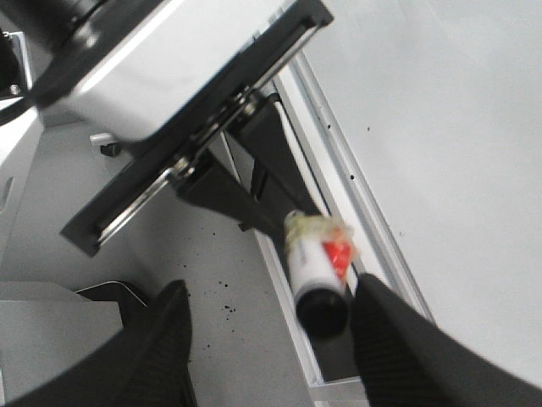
Between pixel 476,158 and pixel 457,361, the one more in the foreground is pixel 457,361.
Between pixel 91,20 and pixel 168,372, the greater distance from the camera belongs to pixel 91,20.
Measured from the camera, the farther of pixel 94,72 and pixel 195,313 is pixel 195,313.
Seen from the camera, pixel 461,103 lies at a depth of 208 millimetres.
